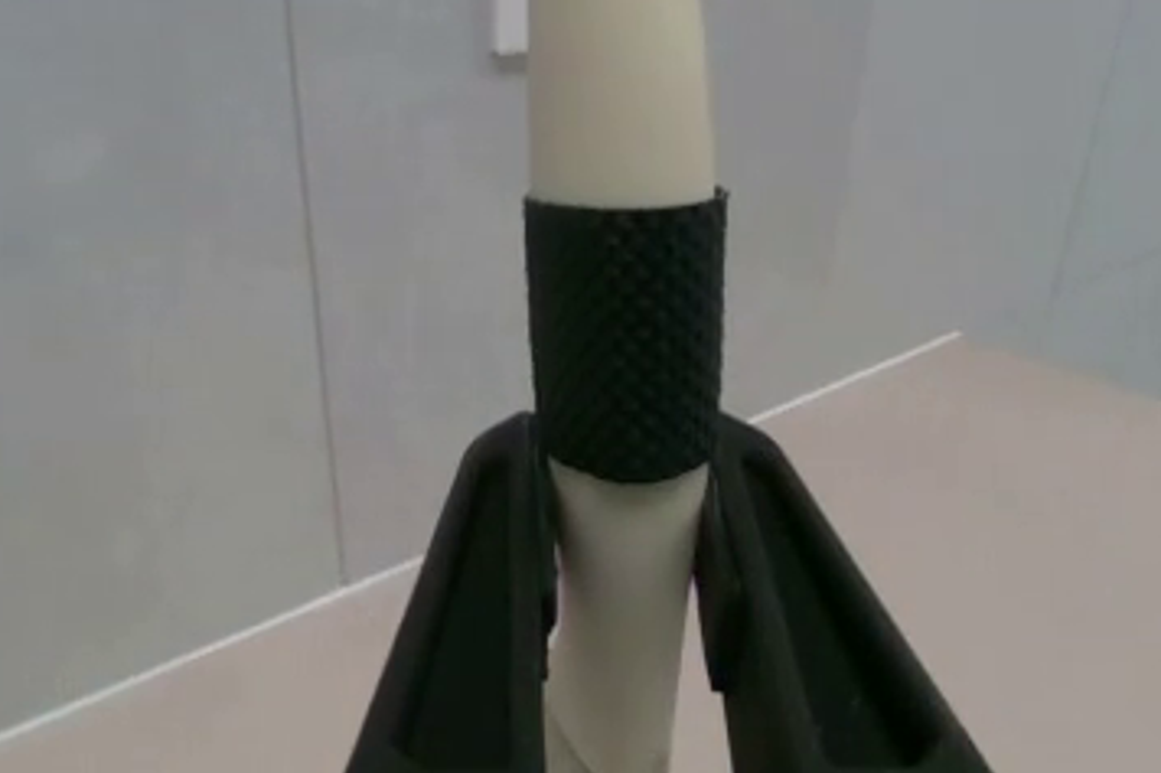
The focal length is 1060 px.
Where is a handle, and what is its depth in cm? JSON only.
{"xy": [618, 308], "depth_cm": 9.1}
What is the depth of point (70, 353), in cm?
38.3
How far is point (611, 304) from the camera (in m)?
0.091
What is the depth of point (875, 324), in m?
0.691
